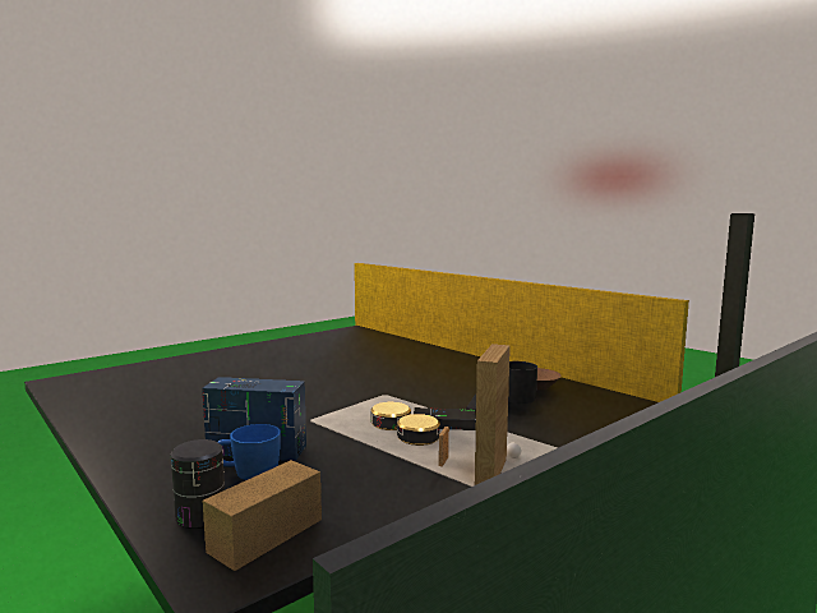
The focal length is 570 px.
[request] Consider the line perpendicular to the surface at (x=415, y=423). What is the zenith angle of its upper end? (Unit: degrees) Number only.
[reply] 2
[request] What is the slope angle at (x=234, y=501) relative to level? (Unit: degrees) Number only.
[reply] 0
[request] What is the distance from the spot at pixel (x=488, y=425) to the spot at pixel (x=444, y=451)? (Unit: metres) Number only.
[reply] 0.137
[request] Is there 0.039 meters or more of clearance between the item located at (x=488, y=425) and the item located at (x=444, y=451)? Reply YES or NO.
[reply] YES
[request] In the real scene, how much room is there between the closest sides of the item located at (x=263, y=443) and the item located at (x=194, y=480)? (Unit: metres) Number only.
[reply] 0.080
